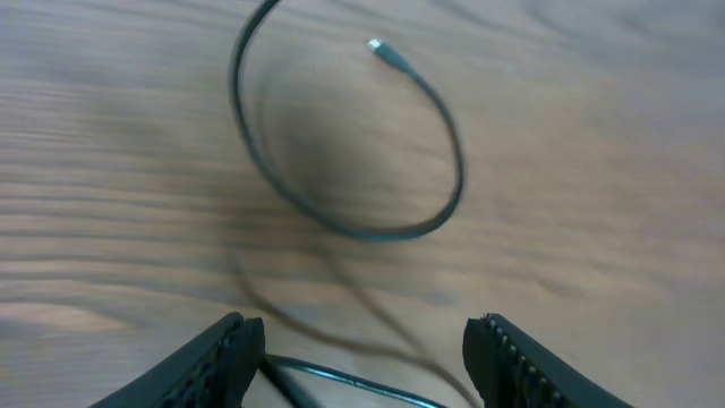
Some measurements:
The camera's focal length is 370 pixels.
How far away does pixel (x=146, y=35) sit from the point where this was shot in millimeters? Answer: 238
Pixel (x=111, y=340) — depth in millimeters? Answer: 180
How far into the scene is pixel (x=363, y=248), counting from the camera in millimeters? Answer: 223
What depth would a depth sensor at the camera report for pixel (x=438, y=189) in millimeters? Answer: 247
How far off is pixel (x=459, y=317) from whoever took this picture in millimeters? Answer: 221
